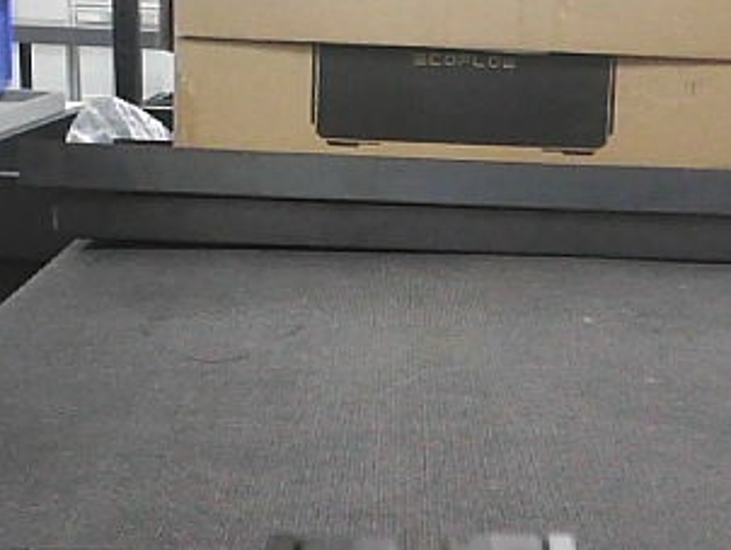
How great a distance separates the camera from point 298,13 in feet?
2.98

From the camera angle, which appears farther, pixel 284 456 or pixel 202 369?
pixel 202 369

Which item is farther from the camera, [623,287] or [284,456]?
[623,287]

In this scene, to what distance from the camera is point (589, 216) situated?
912mm

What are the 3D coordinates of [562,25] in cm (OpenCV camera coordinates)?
(15.0, -18.9, 90.5)

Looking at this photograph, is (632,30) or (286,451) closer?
(286,451)

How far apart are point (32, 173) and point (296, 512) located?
0.50 metres

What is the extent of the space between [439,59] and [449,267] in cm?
16.1

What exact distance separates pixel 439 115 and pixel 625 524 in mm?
475

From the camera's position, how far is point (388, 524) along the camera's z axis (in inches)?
19.82

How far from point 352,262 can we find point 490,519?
410 mm

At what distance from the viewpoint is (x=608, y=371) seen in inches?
26.95

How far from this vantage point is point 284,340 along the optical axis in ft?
2.40

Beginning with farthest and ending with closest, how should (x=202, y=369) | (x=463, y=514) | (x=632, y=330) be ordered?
(x=632, y=330) > (x=202, y=369) > (x=463, y=514)

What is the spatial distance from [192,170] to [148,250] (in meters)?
0.07

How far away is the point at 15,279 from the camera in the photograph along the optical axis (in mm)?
1110

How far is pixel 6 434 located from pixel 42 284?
0.28 meters

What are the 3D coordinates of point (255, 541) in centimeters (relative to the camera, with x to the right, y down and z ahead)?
(-4.4, 10.8, 48.5)

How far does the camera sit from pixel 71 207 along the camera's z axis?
927 millimetres

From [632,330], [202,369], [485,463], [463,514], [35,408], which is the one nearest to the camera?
[463,514]

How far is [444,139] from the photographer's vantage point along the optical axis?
0.92 m

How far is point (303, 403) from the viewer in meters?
0.63

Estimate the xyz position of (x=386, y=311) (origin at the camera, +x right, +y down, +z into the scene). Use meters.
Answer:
(0.014, 0.024, 0.791)
